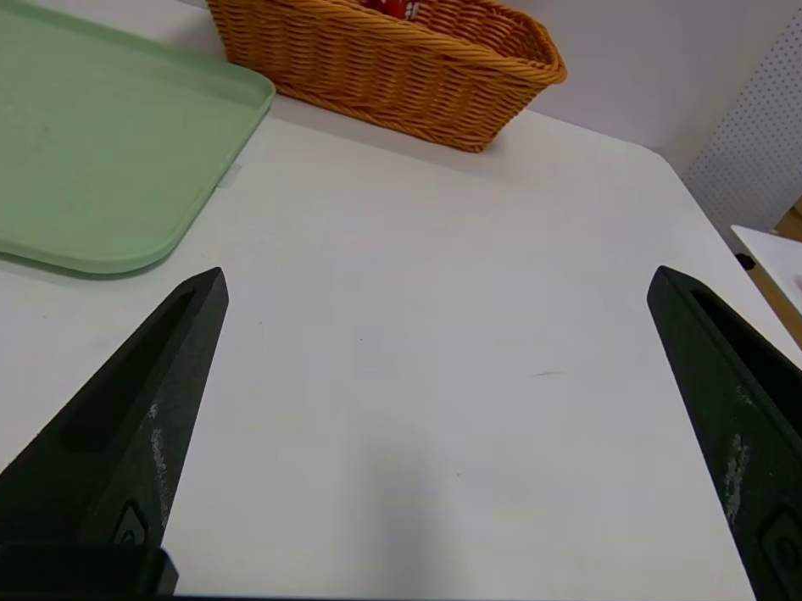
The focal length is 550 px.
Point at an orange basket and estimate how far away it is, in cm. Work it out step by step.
Location: (438, 75)
Opposite edges: (266, 75), (565, 75)
Span in pixels = 565 - 266 = 299 px
Actual span ≈ 23.2 cm
Distance = focal length · actual span / span in pixels = 550 · 23.2 / 299 = 42.7 cm
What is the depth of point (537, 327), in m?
0.304
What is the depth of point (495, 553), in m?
0.194
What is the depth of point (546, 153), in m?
0.525
